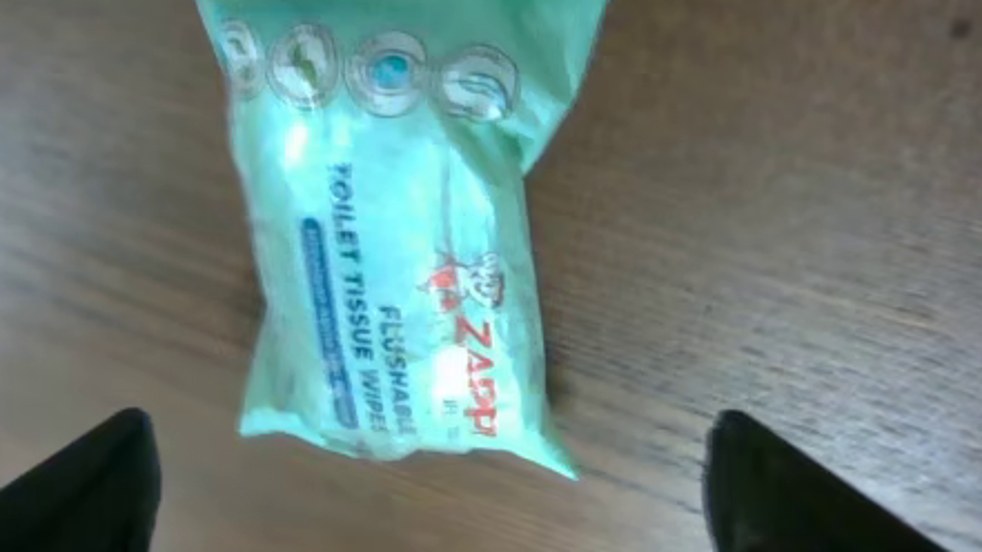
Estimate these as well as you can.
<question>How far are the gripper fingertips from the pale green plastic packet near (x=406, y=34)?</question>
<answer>61 millimetres.</answer>
